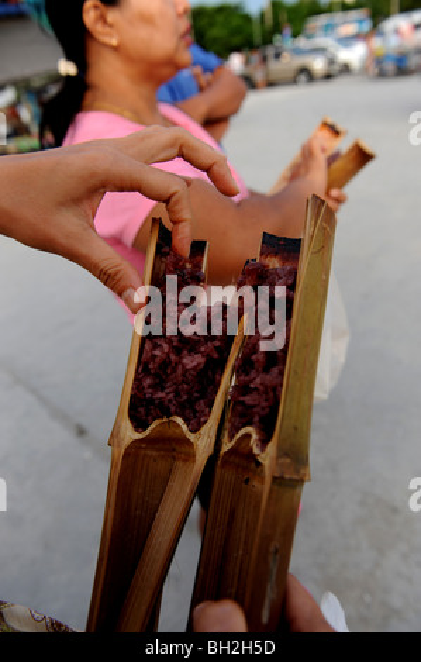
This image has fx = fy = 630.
0.11 meters: is the bamboo tube at (278, 466) wider than that? True or false? Answer: false
Guess how far the bamboo tube at (278, 466) is from the lens. Give it in meters. Use a full sentence. Answer: Looking through the camera, the bamboo tube at (278, 466) is about 0.382 meters away.
